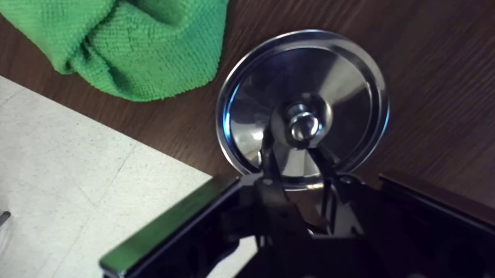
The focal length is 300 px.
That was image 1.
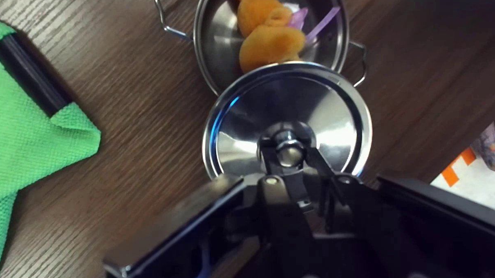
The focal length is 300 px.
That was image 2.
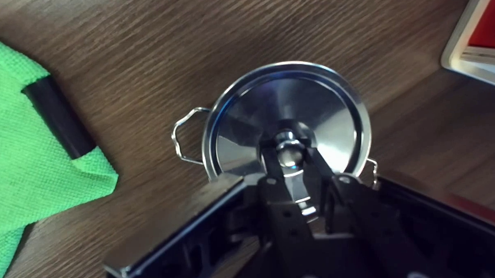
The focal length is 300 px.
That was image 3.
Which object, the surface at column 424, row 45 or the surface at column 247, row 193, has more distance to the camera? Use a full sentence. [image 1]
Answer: For the surface at column 424, row 45 versus the surface at column 247, row 193, the deeper object is the surface at column 424, row 45.
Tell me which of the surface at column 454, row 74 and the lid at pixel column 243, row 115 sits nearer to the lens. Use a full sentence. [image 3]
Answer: Between the lid at pixel column 243, row 115 and the surface at column 454, row 74, the nearer to the camera turns out to be the lid at pixel column 243, row 115.
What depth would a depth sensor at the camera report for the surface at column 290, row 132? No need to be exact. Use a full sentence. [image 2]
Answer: The distance from the camera to the surface at column 290, row 132 is 169 mm.
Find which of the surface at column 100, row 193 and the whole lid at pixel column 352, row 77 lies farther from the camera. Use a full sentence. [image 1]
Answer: Of the pair the surface at column 100, row 193 and the whole lid at pixel column 352, row 77, the one farther out is the surface at column 100, row 193.
